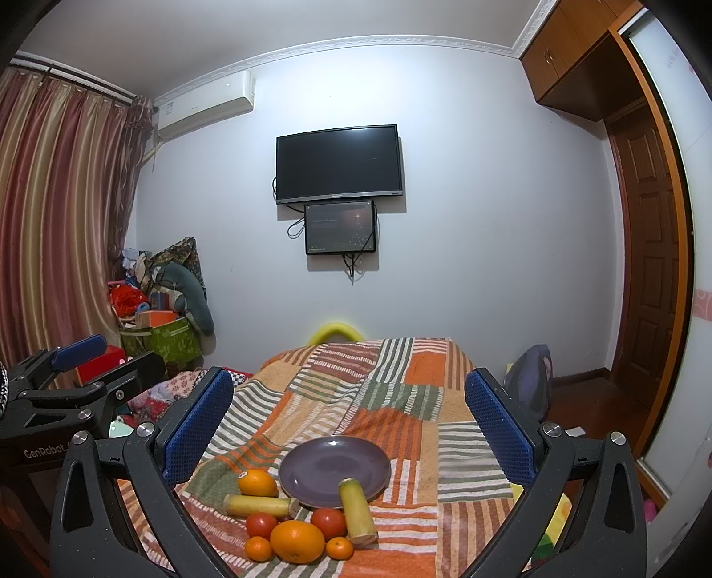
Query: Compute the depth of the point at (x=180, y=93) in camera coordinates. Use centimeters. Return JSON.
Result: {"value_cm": 148.7}
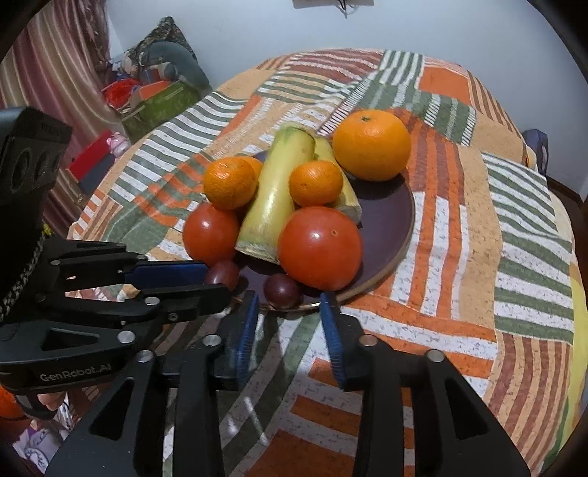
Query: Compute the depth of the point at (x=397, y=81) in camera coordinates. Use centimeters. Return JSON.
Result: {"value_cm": 32.2}
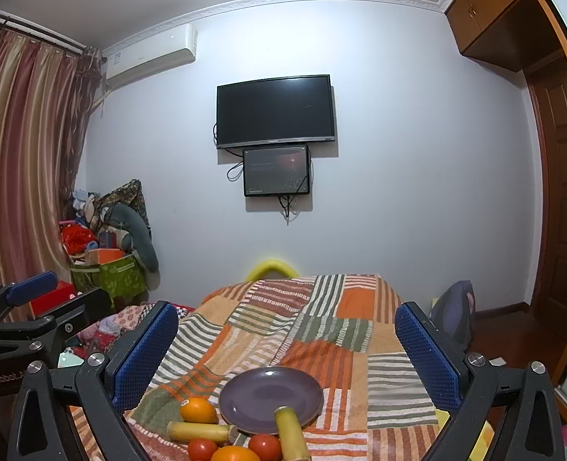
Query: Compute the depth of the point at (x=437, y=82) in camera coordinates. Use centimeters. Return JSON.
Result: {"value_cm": 132.5}
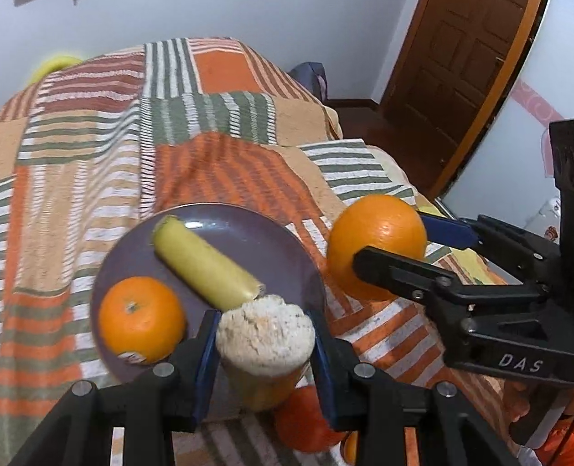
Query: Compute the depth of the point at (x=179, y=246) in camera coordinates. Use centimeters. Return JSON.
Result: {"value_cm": 21.2}
